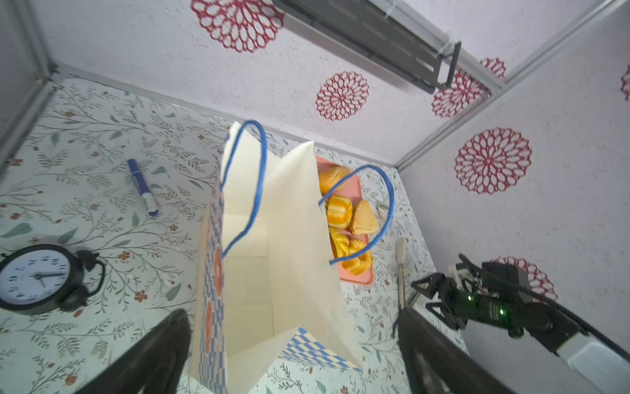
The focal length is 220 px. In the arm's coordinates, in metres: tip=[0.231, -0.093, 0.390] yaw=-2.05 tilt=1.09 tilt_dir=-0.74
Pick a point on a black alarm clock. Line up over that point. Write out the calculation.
Black alarm clock: pixel (42, 285)
Spot straight below the gripper: (196, 340)
Gap right in the image ≈ -0.225 m
Gap up in the image ≈ 0.062 m
Image right, in the arm's axes = (cos(yaw), sin(yaw)) = (cos(-2.05), sin(-2.05)) = (-0.461, -0.887)
Image up, in the arm's axes = (-sin(yaw), cos(yaw)) = (0.887, -0.461)
Move = gap right · image right + gap up · image up = -0.225 · (-0.461, -0.887) + 0.062 · (0.887, -0.461) = (0.159, 0.171) m
Target = tip + move = (0.231, -0.093) + (0.159, 0.171) = (0.390, 0.078) m
Distance to move = √(0.159² + 0.171²) = 0.233 m
Already lined up (within 0.02 m)? 0.233 ≥ 0.02, so no
